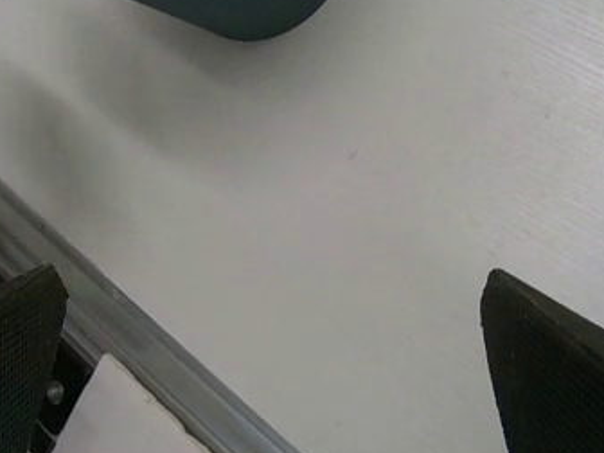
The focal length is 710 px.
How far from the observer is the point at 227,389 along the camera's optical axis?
1.817 ft

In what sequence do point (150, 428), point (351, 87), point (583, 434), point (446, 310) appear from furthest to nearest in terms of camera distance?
point (150, 428)
point (351, 87)
point (446, 310)
point (583, 434)

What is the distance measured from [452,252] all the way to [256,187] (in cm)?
16.5

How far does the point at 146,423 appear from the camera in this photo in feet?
1.904

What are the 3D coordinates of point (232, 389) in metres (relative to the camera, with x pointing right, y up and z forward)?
(-0.054, -0.126, 0.551)

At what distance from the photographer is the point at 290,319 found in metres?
0.533

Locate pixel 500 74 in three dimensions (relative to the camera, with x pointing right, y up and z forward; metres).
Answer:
(0.135, 0.103, 0.473)

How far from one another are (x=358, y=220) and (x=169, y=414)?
22.3cm

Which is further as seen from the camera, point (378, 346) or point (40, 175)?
point (40, 175)

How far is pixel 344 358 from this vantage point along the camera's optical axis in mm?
510

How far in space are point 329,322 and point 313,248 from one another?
2.19 inches

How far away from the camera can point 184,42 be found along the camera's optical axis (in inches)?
23.72

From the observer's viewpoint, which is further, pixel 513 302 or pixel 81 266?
pixel 81 266

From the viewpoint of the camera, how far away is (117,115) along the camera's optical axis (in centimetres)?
63.1

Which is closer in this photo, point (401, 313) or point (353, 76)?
point (401, 313)

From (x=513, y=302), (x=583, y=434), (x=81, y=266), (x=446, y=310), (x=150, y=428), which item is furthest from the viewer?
(x=81, y=266)

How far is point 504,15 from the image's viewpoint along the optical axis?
475 mm

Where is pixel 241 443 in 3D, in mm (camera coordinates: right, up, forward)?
(-46, -165, 544)

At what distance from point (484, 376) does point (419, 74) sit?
0.697 feet

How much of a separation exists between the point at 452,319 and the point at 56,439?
1.217 feet

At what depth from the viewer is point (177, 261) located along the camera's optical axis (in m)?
0.586

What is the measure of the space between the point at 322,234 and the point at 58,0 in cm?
37.4

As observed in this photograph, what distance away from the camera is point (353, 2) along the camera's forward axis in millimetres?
529
